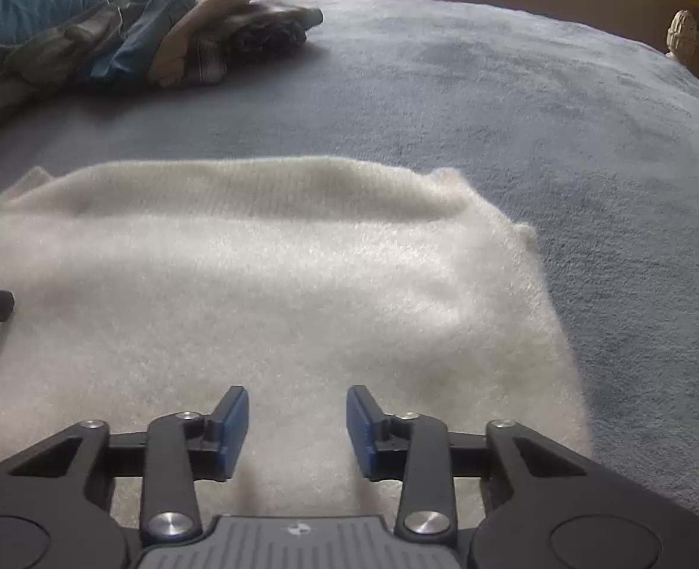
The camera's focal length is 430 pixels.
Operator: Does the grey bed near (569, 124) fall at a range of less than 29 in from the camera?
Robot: yes
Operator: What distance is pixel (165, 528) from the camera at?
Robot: ~2.1 in
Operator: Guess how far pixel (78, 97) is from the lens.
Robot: ~19.6 in
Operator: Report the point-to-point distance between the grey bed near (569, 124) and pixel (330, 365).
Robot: ~15.4 in
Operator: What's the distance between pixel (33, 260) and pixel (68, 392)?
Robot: ~4.7 in
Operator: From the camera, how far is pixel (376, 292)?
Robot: ~8.6 in
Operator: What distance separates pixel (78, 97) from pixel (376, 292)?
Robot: ~21.8 in
